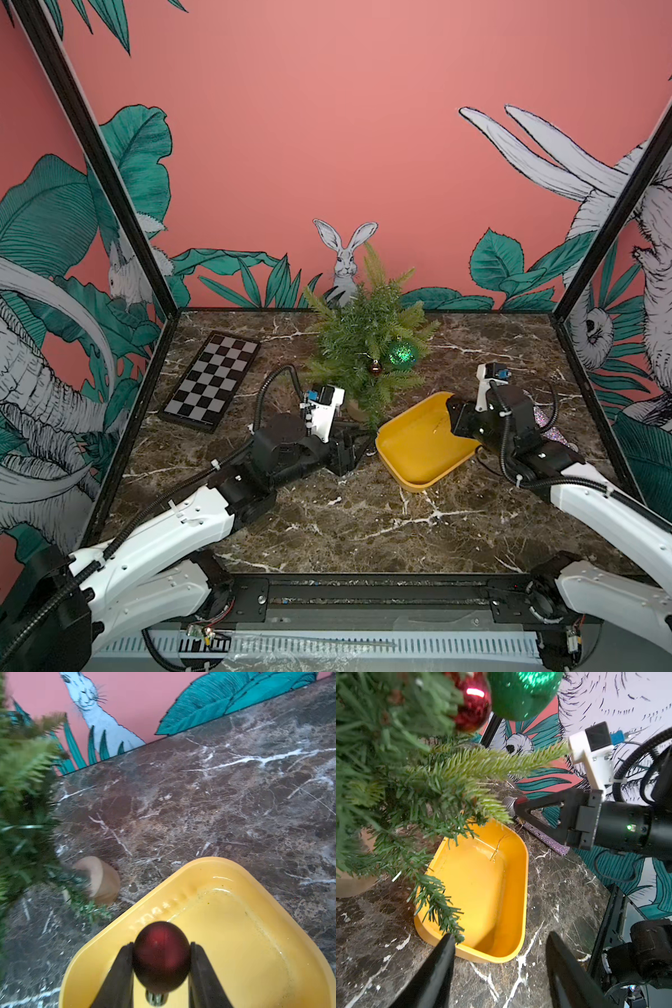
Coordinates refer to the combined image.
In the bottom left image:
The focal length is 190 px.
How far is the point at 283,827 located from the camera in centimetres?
26.5

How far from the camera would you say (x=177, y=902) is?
24.5cm

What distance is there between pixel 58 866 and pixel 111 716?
0.379m

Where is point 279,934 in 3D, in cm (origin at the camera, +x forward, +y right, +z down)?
(19.5, 11.3, 9.0)

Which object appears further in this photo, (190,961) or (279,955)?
(279,955)

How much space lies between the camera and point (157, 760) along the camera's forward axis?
0.426 metres

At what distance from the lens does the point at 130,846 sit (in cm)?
34.6

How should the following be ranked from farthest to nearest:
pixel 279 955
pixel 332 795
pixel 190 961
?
pixel 332 795, pixel 279 955, pixel 190 961

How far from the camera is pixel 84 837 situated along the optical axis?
404 mm

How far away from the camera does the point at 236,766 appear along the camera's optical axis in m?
0.341

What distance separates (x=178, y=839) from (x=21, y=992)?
0.353 m

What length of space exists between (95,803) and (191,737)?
10.20 inches

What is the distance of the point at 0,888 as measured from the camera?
13.3cm

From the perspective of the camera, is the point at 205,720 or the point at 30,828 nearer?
the point at 30,828

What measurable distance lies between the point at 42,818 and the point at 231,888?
215 mm

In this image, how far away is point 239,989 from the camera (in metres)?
0.200

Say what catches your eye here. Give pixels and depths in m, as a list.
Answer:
- tray (271, 962): 0.201 m
- red ball (160, 955): 0.077 m

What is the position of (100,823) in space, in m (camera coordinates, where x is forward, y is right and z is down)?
(0.403, -0.147, -0.033)
